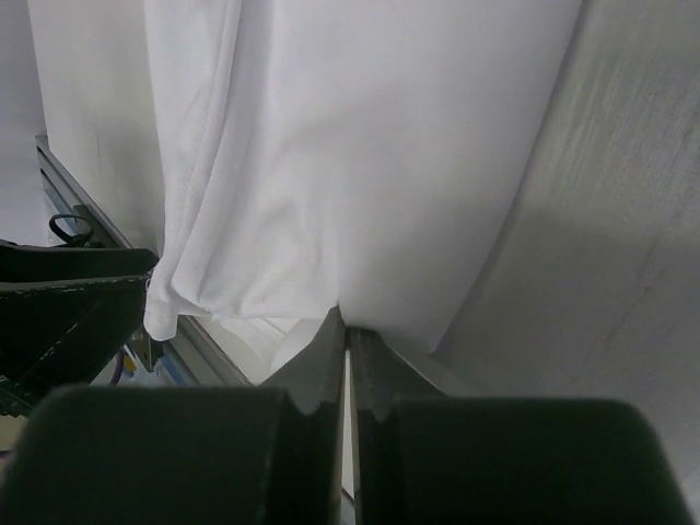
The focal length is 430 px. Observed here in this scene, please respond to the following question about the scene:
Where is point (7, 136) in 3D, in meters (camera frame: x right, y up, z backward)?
(-0.440, 0.164, -0.536)

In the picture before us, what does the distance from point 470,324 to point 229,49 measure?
0.136m

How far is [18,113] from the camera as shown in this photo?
533 mm

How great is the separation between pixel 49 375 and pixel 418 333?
190mm

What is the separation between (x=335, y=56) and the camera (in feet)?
0.446

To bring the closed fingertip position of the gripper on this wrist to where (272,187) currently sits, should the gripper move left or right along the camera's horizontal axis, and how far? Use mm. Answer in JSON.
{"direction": "left", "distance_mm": 31}

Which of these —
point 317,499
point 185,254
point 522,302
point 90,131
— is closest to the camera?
point 317,499

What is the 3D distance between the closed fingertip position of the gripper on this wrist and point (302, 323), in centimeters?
3.4

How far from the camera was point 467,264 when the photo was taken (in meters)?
0.128

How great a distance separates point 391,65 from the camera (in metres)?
0.122

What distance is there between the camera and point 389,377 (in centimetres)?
8.4

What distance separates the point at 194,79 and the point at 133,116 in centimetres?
12.3

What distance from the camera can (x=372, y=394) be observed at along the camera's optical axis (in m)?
0.075

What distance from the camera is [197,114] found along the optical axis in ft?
0.602

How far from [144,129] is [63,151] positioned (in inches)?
9.85

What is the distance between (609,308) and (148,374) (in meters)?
0.349

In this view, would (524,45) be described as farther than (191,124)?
No

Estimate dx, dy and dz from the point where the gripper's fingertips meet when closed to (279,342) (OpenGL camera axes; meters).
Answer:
(-0.033, -0.018, -0.047)

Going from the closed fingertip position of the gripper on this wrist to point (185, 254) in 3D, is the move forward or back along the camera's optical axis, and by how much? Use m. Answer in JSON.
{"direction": "forward", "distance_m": 0.031}

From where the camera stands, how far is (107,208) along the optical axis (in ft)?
1.210

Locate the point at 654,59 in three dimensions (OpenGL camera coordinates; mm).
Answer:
(62, 43, -88)

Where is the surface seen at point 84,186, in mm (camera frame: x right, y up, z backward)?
(-263, 77, -413)

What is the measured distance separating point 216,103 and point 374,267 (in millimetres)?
96

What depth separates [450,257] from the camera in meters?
0.129

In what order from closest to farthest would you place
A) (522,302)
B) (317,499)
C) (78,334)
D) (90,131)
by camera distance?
(317,499)
(522,302)
(78,334)
(90,131)

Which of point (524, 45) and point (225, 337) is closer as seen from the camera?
point (524, 45)

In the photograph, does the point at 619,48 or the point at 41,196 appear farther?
the point at 41,196
